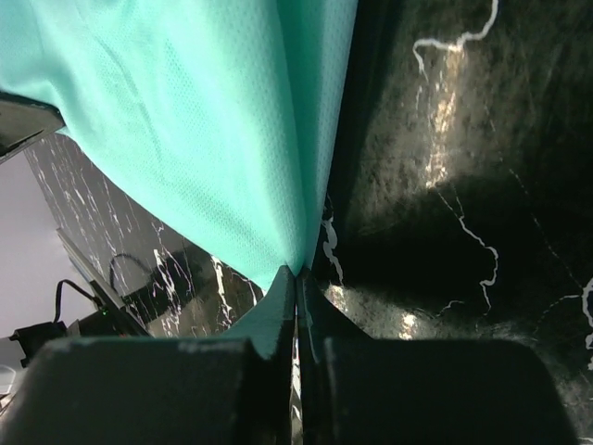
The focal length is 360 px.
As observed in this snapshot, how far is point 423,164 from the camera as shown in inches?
3.72

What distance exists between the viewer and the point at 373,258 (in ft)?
0.401

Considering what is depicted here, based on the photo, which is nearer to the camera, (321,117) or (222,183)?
(321,117)

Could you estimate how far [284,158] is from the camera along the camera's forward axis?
0.114 metres

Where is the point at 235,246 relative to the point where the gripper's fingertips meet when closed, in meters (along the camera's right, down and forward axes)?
(-0.027, -0.011, 0.015)

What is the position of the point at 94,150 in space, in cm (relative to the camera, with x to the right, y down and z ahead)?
(-11.9, -4.4, 20.9)

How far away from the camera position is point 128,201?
0.301 metres

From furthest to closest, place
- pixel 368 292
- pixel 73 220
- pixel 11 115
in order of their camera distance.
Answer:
pixel 73 220 > pixel 11 115 > pixel 368 292

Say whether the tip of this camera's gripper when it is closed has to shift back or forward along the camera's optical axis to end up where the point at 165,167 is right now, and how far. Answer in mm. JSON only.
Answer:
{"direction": "forward", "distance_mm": 25}

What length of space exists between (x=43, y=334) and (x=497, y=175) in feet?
2.148

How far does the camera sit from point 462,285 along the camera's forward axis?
101mm

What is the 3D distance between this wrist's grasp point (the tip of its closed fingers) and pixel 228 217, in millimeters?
39

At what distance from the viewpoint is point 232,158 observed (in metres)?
0.140

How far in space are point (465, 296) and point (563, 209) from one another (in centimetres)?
3.6

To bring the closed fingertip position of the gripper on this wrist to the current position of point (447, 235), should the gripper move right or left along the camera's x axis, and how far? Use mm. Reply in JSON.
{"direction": "right", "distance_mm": 42}

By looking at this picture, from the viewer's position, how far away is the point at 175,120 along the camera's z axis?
15.4 cm

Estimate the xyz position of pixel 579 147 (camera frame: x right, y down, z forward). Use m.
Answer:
(0.054, -0.015, 0.069)

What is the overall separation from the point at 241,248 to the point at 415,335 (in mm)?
81

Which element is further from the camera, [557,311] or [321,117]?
[321,117]

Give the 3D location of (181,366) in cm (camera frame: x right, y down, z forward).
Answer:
(-1.1, 1.3, 3.3)

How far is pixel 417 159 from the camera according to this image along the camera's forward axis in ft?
0.313

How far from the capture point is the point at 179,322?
0.346m

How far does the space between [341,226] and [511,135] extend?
62 mm

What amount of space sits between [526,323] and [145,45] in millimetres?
166

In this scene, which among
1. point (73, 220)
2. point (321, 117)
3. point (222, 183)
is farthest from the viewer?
point (73, 220)

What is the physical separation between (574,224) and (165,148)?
157mm
